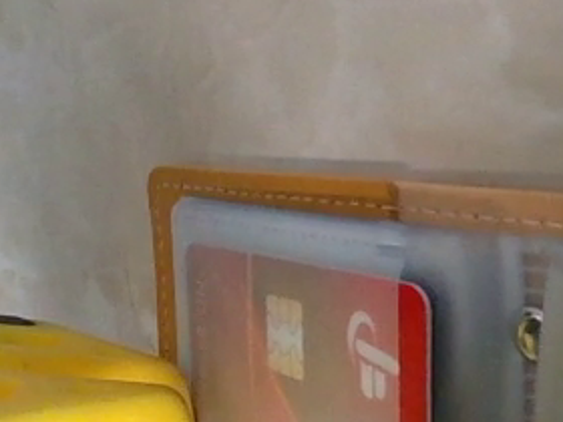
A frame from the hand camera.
What depth does the camera see the sleeve seen at (314,366) at?
11.3cm
Estimate the distance between the camera and the spot at (169,246).
14.5cm
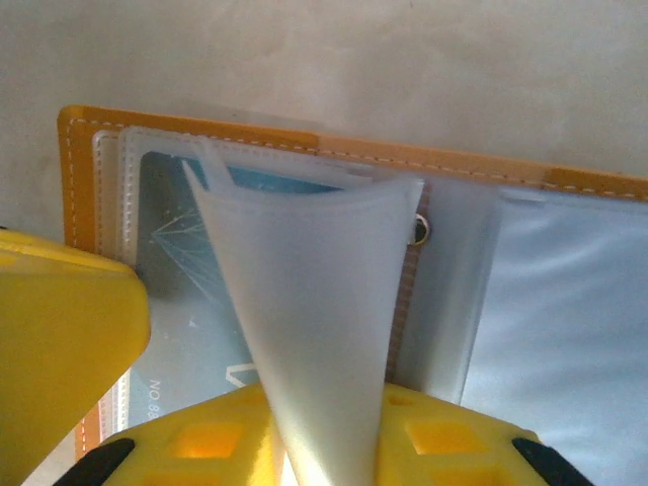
What depth does the camera see the spot at (400,81) at?
7.6cm
Estimate the distance between the camera and the teal card seen at (192,305).
9.3cm
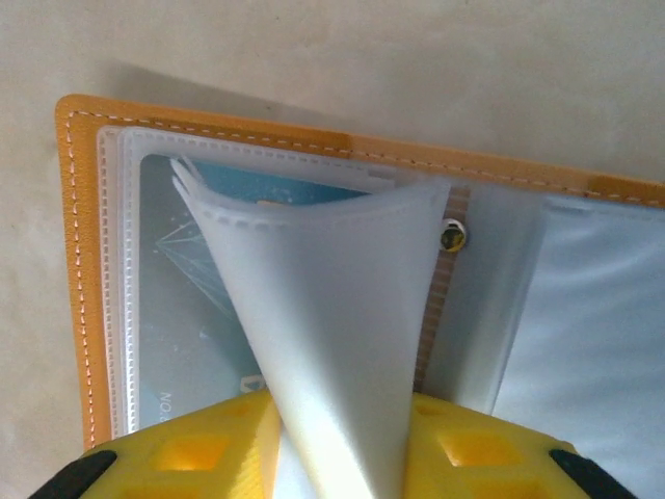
What depth does the camera see the spot at (14,244) at?
10.4cm
Estimate the distance between the camera and the spot at (139,210).
8.7cm
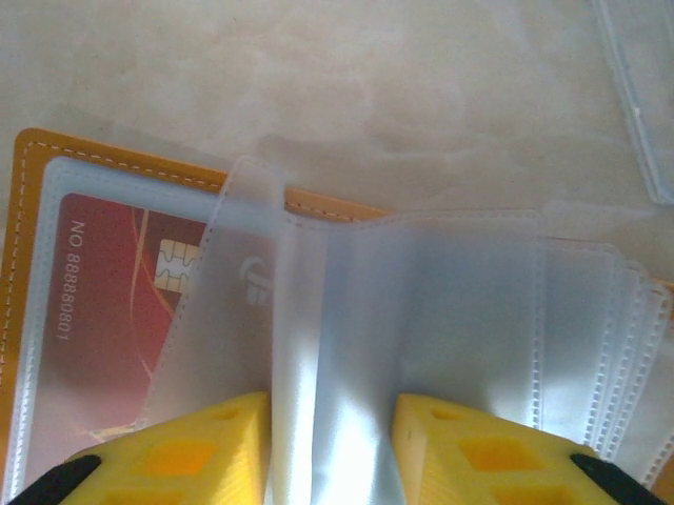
What depth does the camera see the open card holder seen at (30,233) at?
9.3cm
Estimate the distance between the camera and the red card seen at (116,304).
9.1cm
